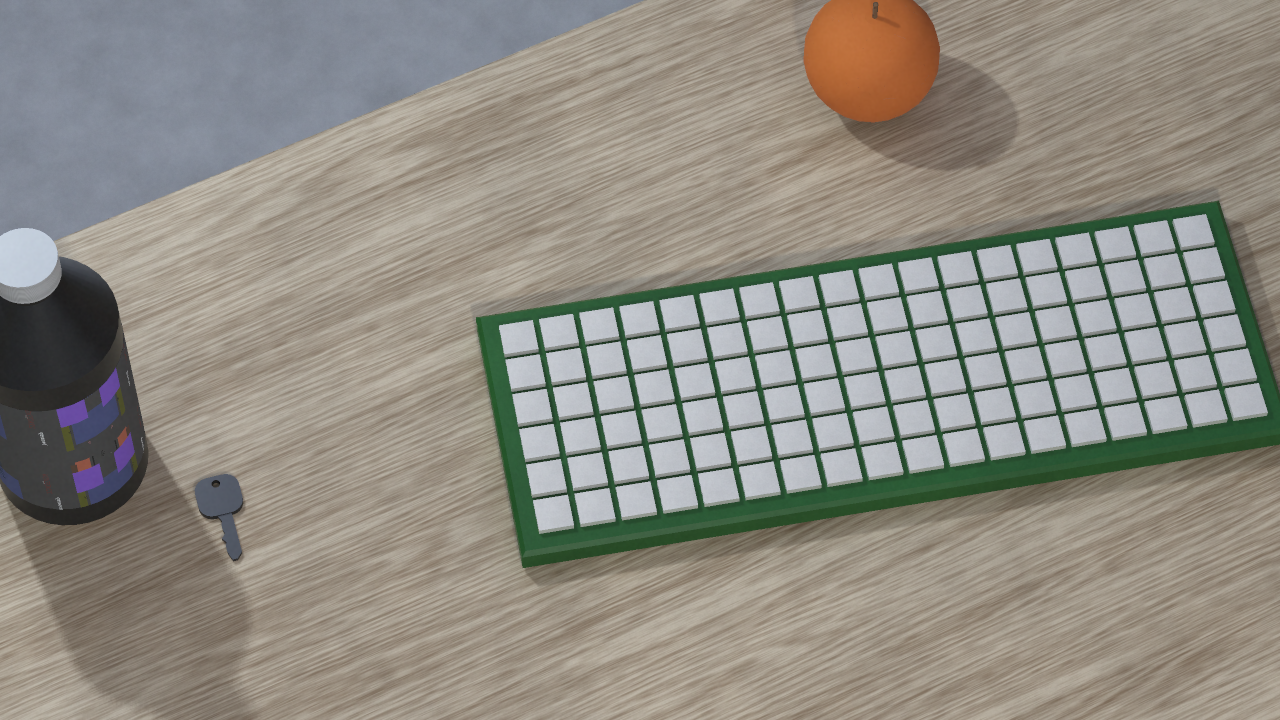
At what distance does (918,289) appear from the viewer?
1842 millimetres

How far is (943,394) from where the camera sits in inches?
71.42

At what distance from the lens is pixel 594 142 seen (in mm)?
1906

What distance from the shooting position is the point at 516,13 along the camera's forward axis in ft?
10.220

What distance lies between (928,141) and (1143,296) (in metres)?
0.139

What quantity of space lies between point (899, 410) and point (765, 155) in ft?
0.542

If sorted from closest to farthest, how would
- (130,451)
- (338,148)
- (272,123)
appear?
1. (130,451)
2. (338,148)
3. (272,123)

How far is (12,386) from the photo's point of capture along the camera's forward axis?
5.560ft

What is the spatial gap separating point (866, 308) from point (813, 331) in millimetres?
29

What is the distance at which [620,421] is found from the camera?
1.804m

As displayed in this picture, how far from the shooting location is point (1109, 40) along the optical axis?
1937 millimetres

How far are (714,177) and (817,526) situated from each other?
19.7cm

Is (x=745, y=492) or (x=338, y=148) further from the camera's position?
(x=338, y=148)

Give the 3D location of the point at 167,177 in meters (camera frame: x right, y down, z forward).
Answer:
(-0.364, -0.141, 3.034)

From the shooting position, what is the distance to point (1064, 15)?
194.5cm

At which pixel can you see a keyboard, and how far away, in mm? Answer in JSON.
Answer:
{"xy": [876, 383], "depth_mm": 1814}

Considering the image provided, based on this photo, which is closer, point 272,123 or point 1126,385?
point 1126,385

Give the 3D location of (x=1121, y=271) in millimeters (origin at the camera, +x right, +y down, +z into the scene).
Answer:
(226, -41, 1846)
